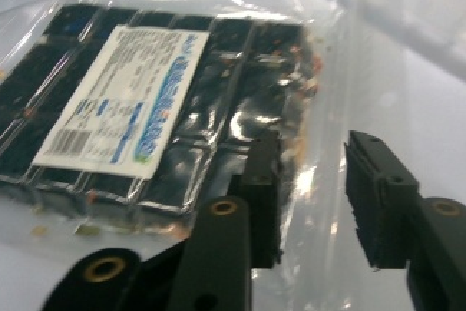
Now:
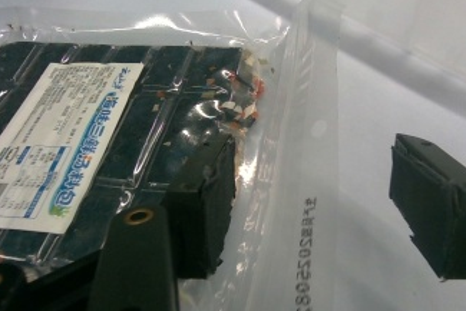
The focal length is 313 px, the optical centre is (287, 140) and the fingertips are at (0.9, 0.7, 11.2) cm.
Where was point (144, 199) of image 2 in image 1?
[220, 154]
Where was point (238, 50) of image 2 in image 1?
[300, 28]
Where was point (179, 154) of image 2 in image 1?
[252, 116]
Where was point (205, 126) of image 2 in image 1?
[275, 93]
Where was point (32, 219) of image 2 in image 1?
[119, 165]
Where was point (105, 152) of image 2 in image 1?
[180, 110]
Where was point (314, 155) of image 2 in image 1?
[383, 122]
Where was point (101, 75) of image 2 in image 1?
[168, 40]
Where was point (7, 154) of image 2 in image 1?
[86, 105]
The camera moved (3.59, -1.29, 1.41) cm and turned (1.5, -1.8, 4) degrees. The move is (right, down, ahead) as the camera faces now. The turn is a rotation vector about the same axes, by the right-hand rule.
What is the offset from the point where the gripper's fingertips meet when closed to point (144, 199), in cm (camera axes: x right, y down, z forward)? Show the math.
Same point in image 1: (220, 154)
Lens distortion: small
Corrected for the turn = (220, 154) rotated by (-1.5, 1.8, -4) degrees = (232, 166)
Disparity in x = 232 - 144 = 88 px
Pixels from centre = 232 - 287 = -55 px
Depth = (focal length * move right - pixels from centre * move ahead) / disparity = (313 * 3.59 - (-55) * 1.41) / 88 = (1123.67 - (-77.55)) / 88 = 1201.22 / 88 = 13.7 cm
Right of the camera = (x - centre x) * depth / focal length = (144 - 287) * 13.7 / 313 = -6.3 cm
Down from the camera = (y - centre y) * depth / focal length = (199 - 140) * 13.7 / 313 = 2.6 cm
Offset = (right, down, depth) - fingertips = (-6.3, 2.6, 13.7) - (0.9, 0.7, 11.2) = (-7.2, 1.9, 2.5) cm
Between the fingers? no
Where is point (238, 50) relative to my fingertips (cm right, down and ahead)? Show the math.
Same point in image 1: (300, 28)
Lens distortion: small
Corrected for the turn = (300, 28) rotated by (-1.5, 1.8, -4) degrees = (302, 36)
Disparity in x = 302 - 238 = 64 px
Pixels from centre = 302 - 287 = 15 px
Depth = (focal length * move right - pixels from centre * move ahead) / disparity = (313 * 3.59 - 15 * 1.41) / 64 = (1123.67 - 21.15) / 64 = 1102.52 / 64 = 17.2 cm
Right of the camera = (x - centre x) * depth / focal length = (238 - 287) * 17.2 / 313 = -2.7 cm
Down from the camera = (y - centre y) * depth / focal length = (50 - 140) * 17.2 / 313 = -4.9 cm
Offset = (right, down, depth) - fingertips = (-2.7, -4.9, 17.2) - (0.9, 0.7, 11.2) = (-3.6, -5.6, 6.0) cm
Between the fingers? no
